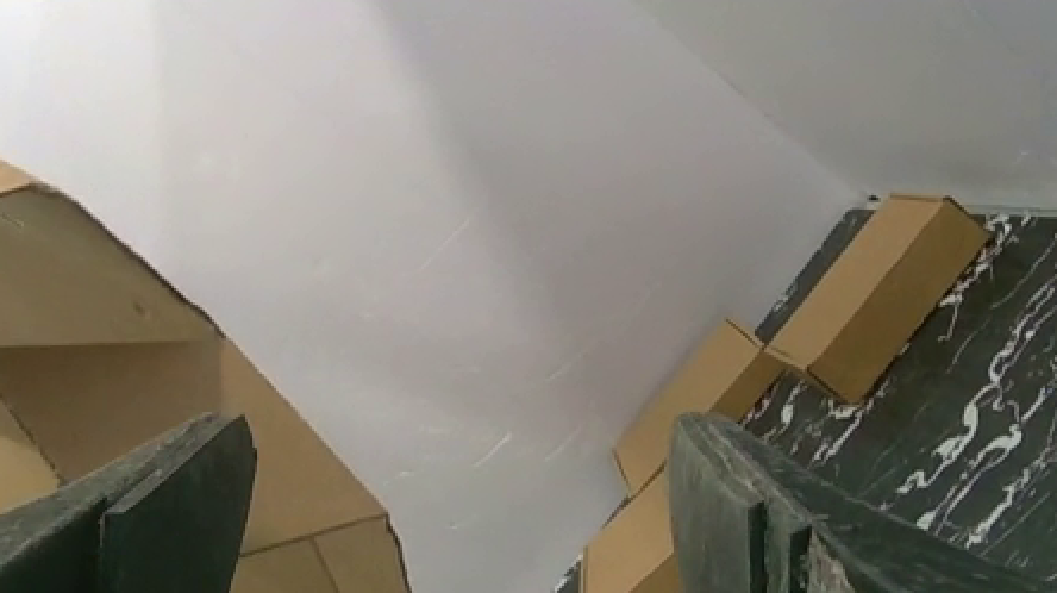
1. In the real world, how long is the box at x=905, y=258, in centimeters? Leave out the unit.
18.2
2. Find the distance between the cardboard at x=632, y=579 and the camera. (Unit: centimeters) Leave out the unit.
82.7
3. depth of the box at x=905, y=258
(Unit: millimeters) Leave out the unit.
755
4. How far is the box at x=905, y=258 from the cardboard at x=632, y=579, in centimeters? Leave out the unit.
35.8
